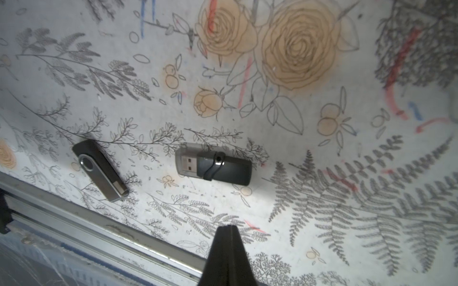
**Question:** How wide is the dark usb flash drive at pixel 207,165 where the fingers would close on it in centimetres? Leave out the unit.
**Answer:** 2.0

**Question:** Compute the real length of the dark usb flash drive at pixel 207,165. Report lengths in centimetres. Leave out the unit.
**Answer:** 5.3

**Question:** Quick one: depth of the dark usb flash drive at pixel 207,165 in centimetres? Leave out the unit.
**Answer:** 11.0

